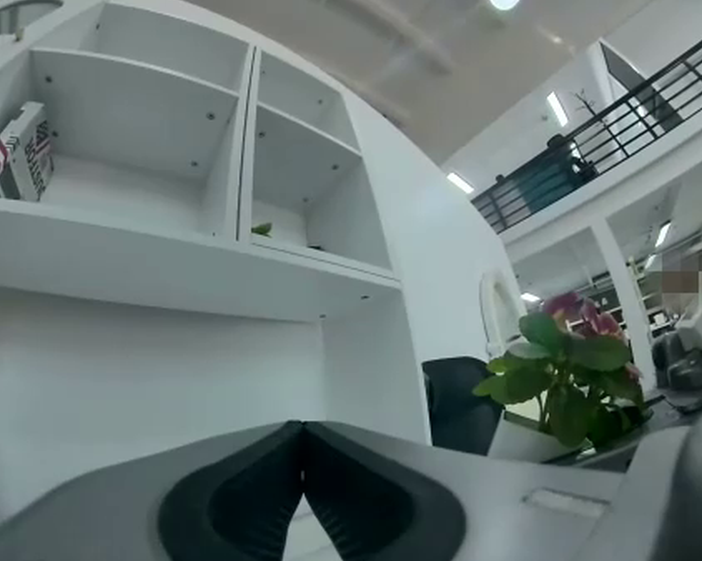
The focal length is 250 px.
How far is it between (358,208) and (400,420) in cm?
41.1

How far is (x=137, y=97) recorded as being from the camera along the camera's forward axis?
0.922ft

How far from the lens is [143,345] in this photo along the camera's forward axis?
33.7 centimetres

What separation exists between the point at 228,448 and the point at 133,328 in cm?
43.1

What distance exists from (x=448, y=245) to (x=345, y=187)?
0.888 m

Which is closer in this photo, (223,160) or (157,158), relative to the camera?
(223,160)

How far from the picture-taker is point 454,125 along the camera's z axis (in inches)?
167.15

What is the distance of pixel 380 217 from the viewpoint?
482mm

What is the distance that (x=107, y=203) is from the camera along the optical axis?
0.340 meters

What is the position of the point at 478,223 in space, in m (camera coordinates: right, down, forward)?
(1.008, -0.446, 1.956)

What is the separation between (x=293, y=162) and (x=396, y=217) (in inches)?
23.44

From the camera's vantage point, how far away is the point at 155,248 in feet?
0.689

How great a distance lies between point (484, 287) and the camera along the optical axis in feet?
4.590

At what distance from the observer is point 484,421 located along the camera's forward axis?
0.735 metres

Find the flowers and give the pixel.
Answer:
(574,365)

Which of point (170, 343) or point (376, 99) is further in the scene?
point (376, 99)

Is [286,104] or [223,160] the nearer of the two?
[223,160]

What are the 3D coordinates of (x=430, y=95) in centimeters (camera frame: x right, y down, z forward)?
(148.8, -318.0, 394.4)
